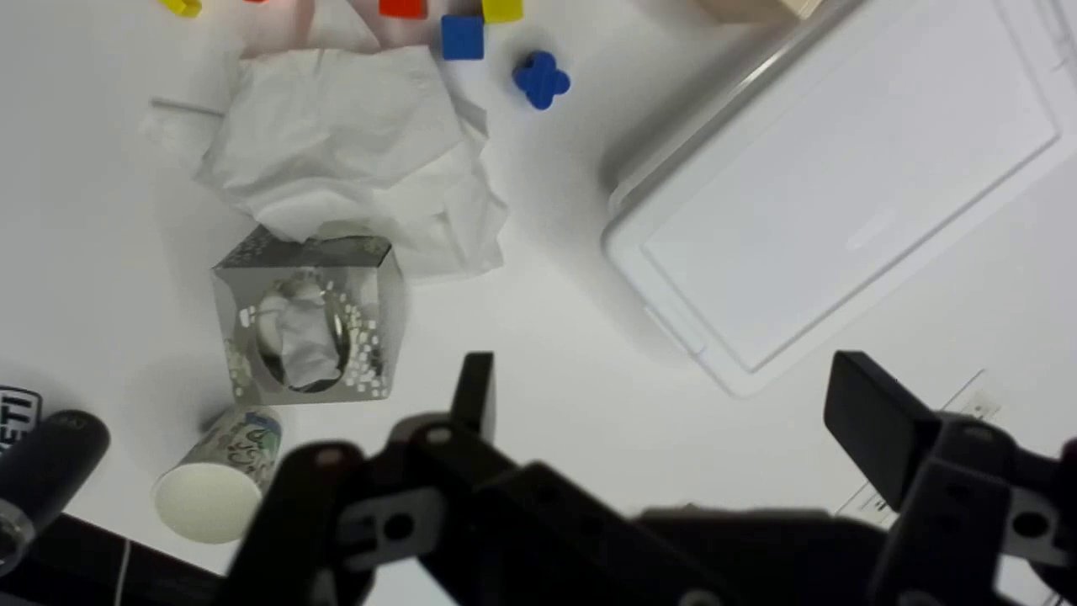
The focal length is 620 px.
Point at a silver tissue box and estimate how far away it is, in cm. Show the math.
Position in the image: (366, 345)
Edges: (307, 239), (314, 403)
Size in the image = sqrt((314 - 307)**2 + (403 - 239)**2) = 164 px
True size ~ 12.4 cm
Depth = focal length * true size / size in the image = 620 * 12.4 / 164 = 46.9 cm
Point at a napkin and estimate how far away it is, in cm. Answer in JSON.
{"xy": [336, 143], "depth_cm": 45.9}
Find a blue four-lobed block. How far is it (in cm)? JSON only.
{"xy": [543, 81], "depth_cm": 48.2}
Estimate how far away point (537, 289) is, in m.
0.599
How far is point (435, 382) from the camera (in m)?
0.629
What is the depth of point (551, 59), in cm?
47.8
